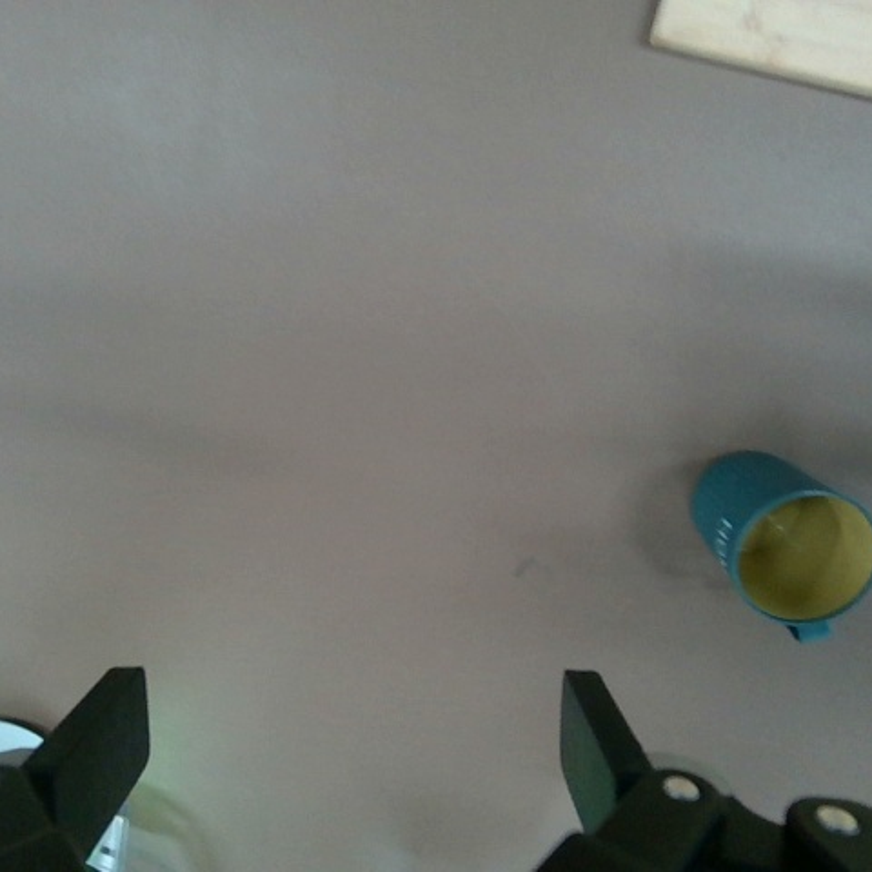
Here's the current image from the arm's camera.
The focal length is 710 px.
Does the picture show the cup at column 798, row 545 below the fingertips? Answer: No.
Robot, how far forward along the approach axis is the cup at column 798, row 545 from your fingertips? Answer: About 29.0 centimetres along the axis.
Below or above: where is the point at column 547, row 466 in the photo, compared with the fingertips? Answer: In the photo, the point at column 547, row 466 is above the fingertips.
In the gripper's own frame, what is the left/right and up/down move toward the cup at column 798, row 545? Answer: The gripper should go 27.0 centimetres to the right and 3.0 centimetres down.
